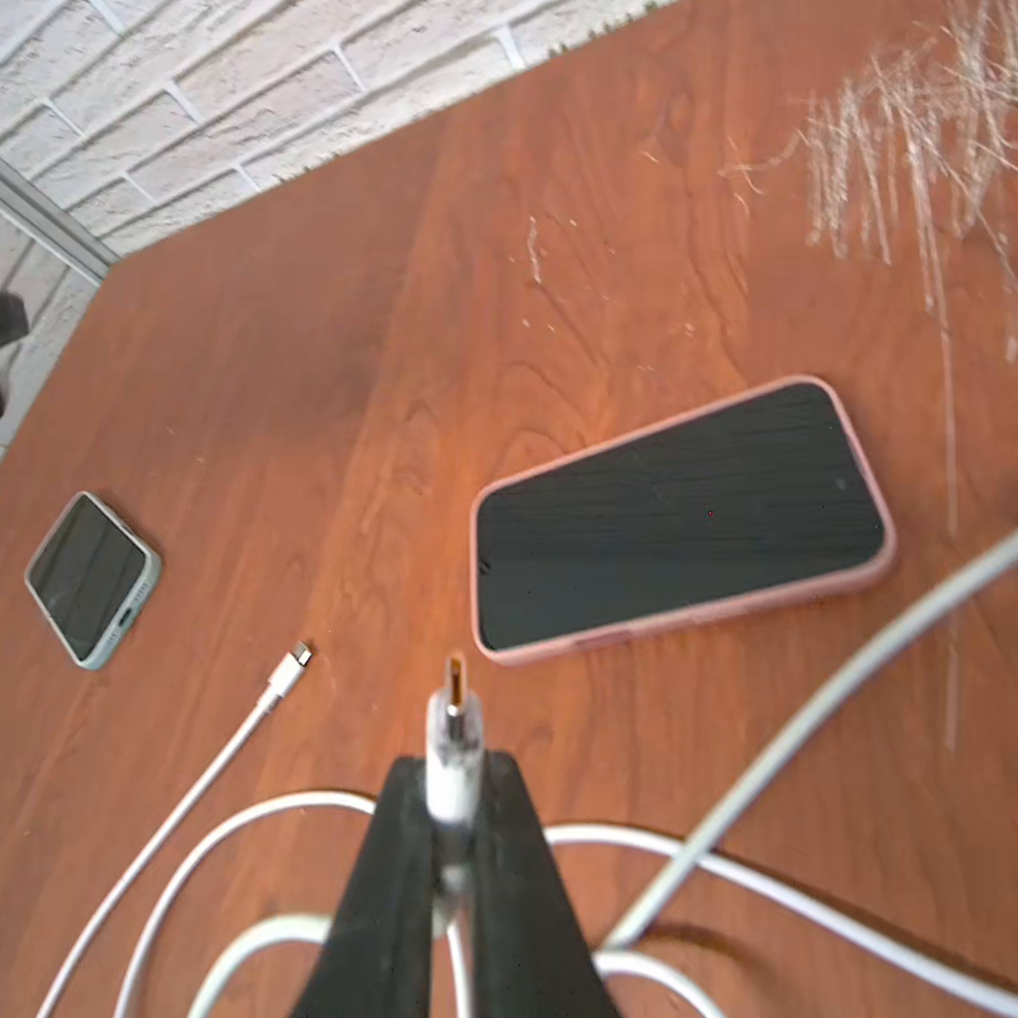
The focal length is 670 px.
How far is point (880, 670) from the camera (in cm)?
19.8
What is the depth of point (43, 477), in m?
0.615
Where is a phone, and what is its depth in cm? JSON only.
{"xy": [719, 515], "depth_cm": 24.6}
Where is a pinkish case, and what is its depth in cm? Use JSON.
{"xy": [844, 581], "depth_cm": 21.2}
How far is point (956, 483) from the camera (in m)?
0.211
